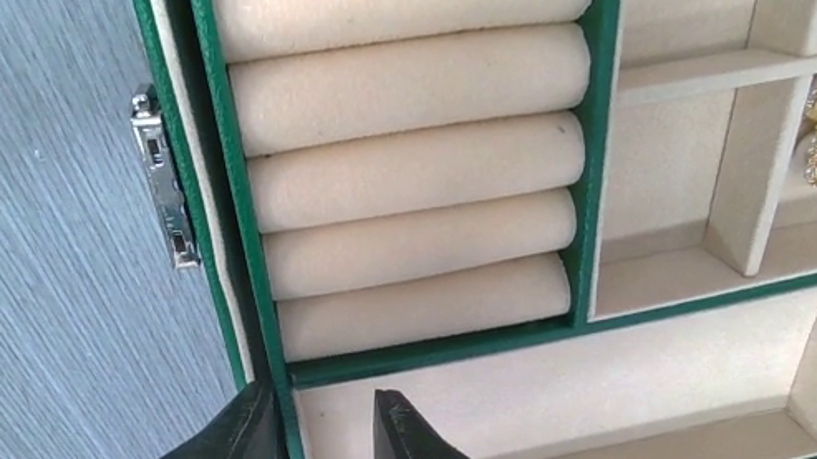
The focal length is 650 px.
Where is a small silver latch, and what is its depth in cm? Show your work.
Pixel: (149, 128)
Edge pixels: (138, 89), (186, 267)
Span in the image = √((186 - 138)² + (267 - 89)²) = 184 px
True span ≈ 3.6 cm
Depth = focal length × true span / span in the image = 650 × 3.6 / 184 = 12.7 cm
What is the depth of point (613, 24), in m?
0.108
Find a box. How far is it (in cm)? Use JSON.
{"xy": [499, 176], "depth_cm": 12.0}
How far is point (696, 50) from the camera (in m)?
0.134
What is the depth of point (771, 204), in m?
0.138
